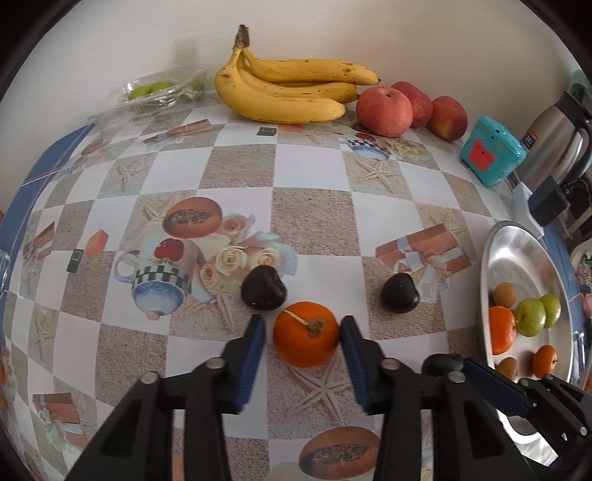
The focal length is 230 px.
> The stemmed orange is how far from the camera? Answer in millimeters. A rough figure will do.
108 mm.
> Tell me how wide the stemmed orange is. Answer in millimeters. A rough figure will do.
34 mm.
